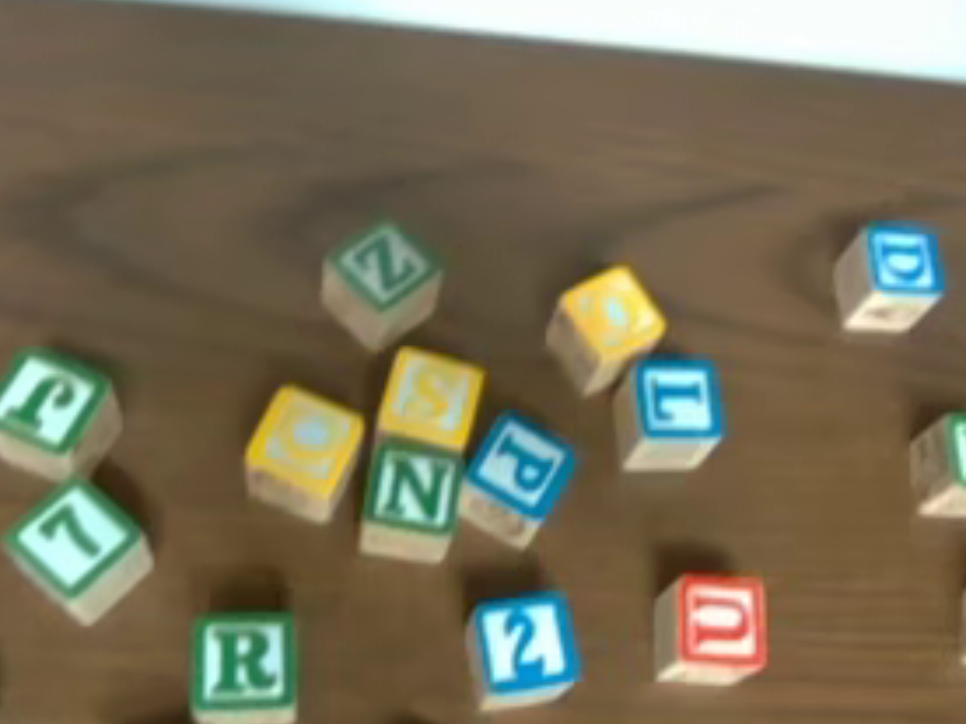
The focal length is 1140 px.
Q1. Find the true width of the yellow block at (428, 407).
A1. 30 mm

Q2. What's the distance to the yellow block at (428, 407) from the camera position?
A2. 381 mm

